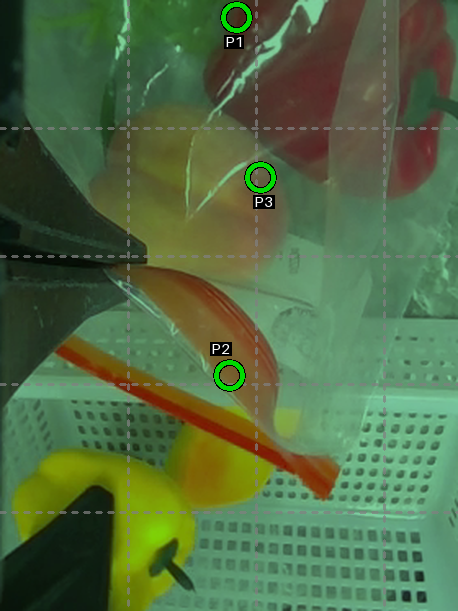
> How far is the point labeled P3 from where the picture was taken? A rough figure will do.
24 centimeters
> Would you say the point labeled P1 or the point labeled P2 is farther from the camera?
The point labeled P1
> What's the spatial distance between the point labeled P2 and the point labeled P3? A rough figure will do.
12 centimeters
